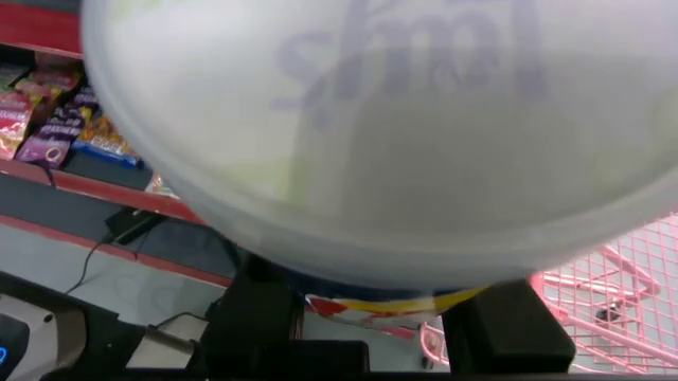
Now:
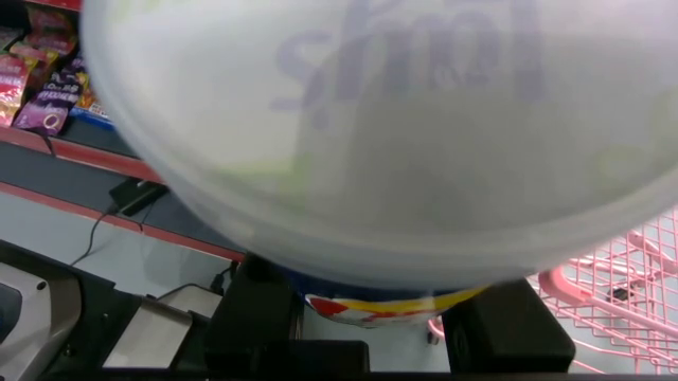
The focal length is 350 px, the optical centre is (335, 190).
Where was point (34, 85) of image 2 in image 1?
[37, 119]
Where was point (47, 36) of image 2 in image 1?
[51, 73]
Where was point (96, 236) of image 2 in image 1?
[90, 265]
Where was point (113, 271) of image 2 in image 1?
[109, 301]
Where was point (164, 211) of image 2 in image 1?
[160, 238]
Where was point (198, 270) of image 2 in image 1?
[193, 298]
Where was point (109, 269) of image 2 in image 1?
[105, 299]
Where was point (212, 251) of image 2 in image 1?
[206, 278]
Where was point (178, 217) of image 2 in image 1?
[173, 245]
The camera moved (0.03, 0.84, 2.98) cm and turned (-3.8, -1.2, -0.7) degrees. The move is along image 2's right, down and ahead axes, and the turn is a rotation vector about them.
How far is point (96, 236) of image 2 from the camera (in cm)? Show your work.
Same point in image 1: (90, 265)
Lens distortion: small
With the camera's turn undone = (90, 265) rotated by (3.8, 1.2, 0.7) degrees = (103, 237)
Shift in x = 103 - 96 = 7 px, too small to triangulate
Estimated depth ≈ 116.1 cm
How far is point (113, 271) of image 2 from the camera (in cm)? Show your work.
Same point in image 1: (109, 301)
Lens distortion: small
With the camera's turn undone = (109, 301) rotated by (3.8, 1.2, 0.7) degrees = (122, 272)
Shift in x = 122 - 113 = 9 px, too small to triangulate
Estimated depth ≈ 112.2 cm
